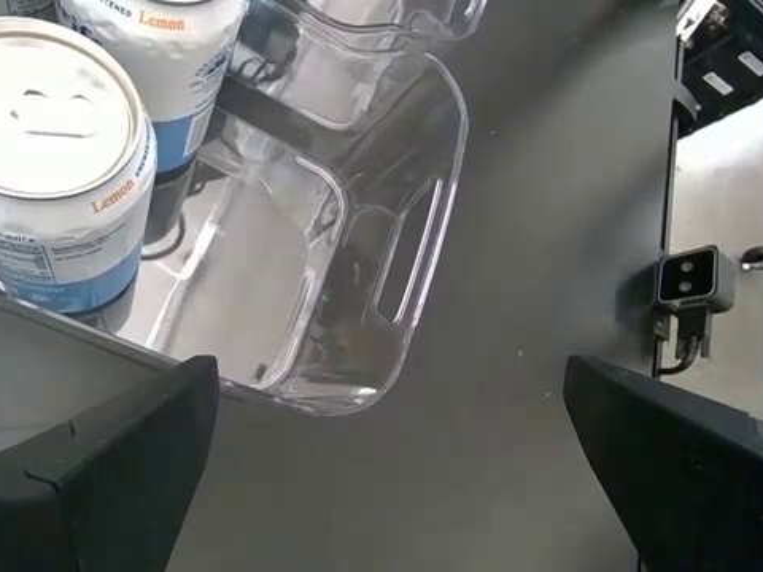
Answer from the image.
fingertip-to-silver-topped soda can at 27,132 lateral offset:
Left by 0.099 m
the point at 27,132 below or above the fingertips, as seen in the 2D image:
Above
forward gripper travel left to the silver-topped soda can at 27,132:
0.049 m
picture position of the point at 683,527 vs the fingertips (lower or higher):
Lower
